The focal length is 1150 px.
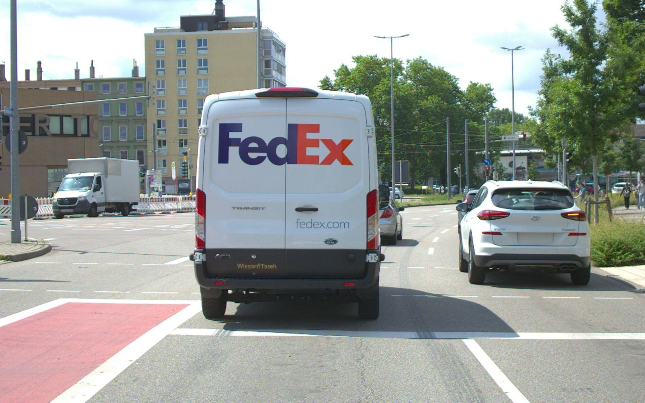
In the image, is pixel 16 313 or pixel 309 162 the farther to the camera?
pixel 16 313

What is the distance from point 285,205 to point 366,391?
356 centimetres

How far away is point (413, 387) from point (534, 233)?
8.70m

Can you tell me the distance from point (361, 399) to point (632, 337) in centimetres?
443

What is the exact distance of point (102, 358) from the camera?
10.1 meters

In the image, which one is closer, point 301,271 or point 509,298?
point 301,271

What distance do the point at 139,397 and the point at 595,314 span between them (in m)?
7.18

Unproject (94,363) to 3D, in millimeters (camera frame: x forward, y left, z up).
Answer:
(9720, 1909, -1390)

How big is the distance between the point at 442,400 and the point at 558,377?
1.45m

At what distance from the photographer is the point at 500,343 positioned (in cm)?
1115

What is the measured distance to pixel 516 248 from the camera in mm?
17042

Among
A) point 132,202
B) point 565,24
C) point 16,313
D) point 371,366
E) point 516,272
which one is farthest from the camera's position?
point 132,202

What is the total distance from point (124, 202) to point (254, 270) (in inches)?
1967

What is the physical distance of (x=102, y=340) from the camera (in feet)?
37.1

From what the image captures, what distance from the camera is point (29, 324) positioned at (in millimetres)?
12402

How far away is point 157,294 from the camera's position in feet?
52.4

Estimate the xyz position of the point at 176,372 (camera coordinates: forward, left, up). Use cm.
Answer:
(932, 116, -141)

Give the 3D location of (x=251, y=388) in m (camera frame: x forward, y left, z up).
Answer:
(8.59, 0.51, -1.41)

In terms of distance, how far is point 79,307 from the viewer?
46.3ft

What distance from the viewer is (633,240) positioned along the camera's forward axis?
21928 mm

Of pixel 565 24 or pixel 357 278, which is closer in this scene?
pixel 357 278

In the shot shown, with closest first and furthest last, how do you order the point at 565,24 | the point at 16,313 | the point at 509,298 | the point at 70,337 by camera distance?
the point at 70,337
the point at 16,313
the point at 509,298
the point at 565,24

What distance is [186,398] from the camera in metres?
8.21
